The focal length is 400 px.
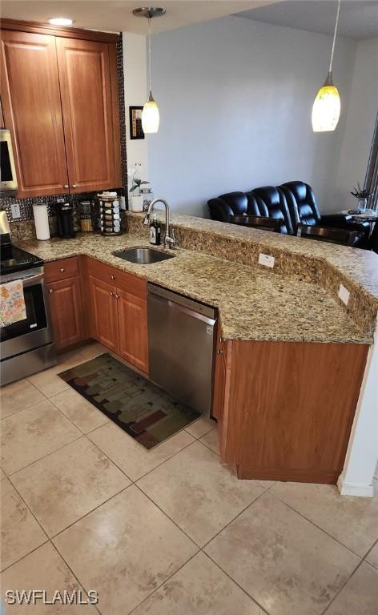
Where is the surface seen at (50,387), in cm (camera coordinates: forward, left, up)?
(295, 103, -60)

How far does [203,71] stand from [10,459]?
12.8 feet

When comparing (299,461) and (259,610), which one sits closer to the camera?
(259,610)

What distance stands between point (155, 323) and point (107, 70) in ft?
6.93

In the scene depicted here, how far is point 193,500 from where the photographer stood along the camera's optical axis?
2076 mm

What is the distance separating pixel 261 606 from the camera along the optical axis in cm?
161

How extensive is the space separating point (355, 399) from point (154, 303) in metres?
1.31

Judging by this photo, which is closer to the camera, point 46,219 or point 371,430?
point 371,430

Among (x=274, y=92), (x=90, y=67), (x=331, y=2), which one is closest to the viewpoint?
(x=90, y=67)

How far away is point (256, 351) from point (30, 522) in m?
1.39

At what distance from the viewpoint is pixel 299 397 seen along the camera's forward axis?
1.98 metres

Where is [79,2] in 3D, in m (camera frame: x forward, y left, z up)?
(2.24, 0.61, 1.72)

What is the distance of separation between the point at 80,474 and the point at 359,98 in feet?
20.6

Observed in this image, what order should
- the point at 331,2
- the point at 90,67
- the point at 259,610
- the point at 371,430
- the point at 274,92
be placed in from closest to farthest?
the point at 259,610 → the point at 371,430 → the point at 90,67 → the point at 331,2 → the point at 274,92

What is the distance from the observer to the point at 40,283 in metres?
2.86

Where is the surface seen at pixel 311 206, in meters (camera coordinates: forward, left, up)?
(5.53, -1.70, 1.41)

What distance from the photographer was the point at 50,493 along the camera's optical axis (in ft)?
6.90

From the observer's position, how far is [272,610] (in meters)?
1.60

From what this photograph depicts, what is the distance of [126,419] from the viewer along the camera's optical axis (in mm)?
2627

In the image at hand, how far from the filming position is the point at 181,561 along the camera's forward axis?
5.83ft

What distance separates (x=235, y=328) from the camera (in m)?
1.91

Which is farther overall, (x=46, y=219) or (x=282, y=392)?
(x=46, y=219)

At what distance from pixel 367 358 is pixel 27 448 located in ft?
6.50
